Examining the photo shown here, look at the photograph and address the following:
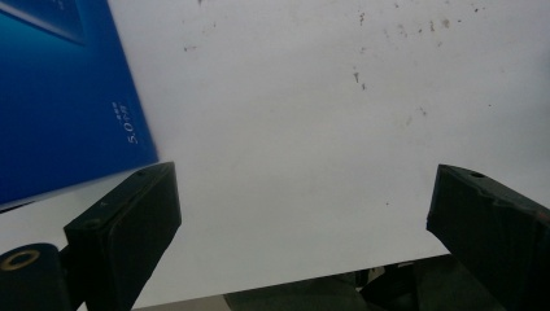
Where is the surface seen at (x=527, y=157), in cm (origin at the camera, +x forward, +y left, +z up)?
(22.1, -19.9, -0.1)

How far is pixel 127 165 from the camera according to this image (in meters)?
0.21

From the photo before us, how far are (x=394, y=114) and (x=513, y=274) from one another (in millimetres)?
179

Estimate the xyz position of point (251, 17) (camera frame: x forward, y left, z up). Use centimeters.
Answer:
(22.9, 2.0, 11.3)

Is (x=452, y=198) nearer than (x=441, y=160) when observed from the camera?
Yes

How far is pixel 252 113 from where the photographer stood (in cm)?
23.9

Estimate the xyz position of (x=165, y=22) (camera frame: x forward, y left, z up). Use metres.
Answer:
(0.238, 0.093, 0.113)

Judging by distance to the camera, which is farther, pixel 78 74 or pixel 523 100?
pixel 523 100

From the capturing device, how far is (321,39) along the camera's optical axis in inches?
8.89

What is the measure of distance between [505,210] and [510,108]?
0.21 meters

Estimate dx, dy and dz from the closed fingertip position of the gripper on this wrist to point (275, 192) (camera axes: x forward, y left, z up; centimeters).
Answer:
(13.3, 0.9, -2.4)

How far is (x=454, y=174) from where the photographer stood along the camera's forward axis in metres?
0.08

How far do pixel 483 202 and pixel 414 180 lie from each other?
173 millimetres

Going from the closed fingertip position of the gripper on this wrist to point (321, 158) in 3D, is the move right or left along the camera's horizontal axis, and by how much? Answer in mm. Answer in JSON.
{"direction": "right", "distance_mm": 29}

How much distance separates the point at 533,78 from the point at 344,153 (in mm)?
152

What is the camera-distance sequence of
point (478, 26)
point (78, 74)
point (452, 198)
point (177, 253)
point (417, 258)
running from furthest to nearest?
1. point (177, 253)
2. point (417, 258)
3. point (478, 26)
4. point (78, 74)
5. point (452, 198)

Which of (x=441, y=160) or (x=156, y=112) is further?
(x=156, y=112)

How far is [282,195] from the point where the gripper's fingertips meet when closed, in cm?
13.5

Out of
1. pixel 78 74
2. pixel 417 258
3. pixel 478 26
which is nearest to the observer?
pixel 78 74

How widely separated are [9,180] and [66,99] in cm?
6.2

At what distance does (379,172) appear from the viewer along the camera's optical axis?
0.770 ft

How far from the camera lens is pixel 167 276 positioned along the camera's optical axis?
270mm

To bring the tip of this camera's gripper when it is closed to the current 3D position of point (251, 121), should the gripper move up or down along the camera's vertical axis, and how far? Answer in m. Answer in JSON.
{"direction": "up", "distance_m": 0.037}

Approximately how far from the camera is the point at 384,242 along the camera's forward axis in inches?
9.54

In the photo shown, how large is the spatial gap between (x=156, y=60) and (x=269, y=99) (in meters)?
0.10

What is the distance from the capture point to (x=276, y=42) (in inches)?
9.04

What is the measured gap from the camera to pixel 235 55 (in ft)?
0.77
